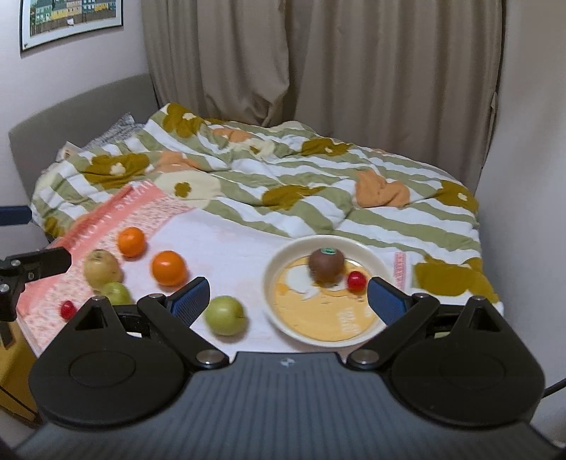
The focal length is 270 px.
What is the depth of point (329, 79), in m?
1.283
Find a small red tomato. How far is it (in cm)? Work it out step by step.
Location: (356, 281)
Edges: (357, 270), (357, 292)
Span in the image = 292 − 270 = 22 px
Physical span ≈ 3.2 cm
Depth = focal length × physical span ÷ span in the image = 270 × 3.2 ÷ 22 = 39.3 cm
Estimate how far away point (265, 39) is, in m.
1.148
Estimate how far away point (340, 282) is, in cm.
39.5
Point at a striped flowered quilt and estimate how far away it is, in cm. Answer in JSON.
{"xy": [283, 179], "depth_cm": 101.3}
